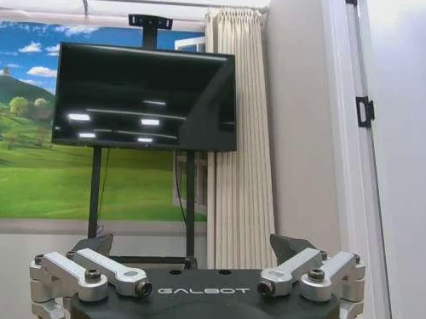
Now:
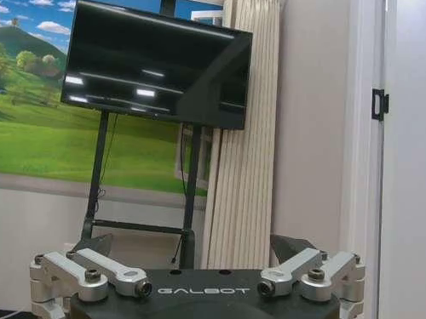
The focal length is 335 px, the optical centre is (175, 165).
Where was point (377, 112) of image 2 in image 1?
[363, 120]
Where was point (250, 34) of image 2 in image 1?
[234, 56]
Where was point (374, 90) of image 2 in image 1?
[357, 98]
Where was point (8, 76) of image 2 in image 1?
[3, 123]
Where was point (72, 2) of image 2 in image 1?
[58, 46]
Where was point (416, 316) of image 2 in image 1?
out of view
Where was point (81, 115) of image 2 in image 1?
[74, 153]
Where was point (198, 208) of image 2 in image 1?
[200, 235]
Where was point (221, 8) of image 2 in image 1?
[203, 34]
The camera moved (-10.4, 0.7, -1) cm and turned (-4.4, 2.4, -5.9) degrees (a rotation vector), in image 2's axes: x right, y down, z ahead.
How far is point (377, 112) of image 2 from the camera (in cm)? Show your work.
Match in image 1: (363, 120)
Lens distortion: small
Corrected for the turn = (363, 120) rotated by (4.4, -2.4, 5.9) degrees = (352, 114)
Disparity in x = 352 - 377 = -25 px
Pixels from centre = 352 - 175 = 177 px
Depth = (focal length * move right - pixels from centre * move ahead) / disparity = (335 * (-10.4) - 177 * (-1)) / (-25) = (-3484 - (-177)) / (-25) = -3307 / (-25) = 132.3 cm
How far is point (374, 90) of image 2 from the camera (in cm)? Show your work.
Match in image 1: (357, 98)
Lens distortion: small
Corrected for the turn = (357, 98) rotated by (4.4, -2.4, 5.9) degrees = (349, 91)
Disparity in x = 349 - 374 = -25 px
Pixels from centre = 349 - 175 = 174 px
Depth = (focal length * move right - pixels from centre * move ahead) / disparity = (335 * (-10.4) - 174 * (-1)) / (-25) = (-3484 - (-174)) / (-25) = -3310 / (-25) = 132.4 cm
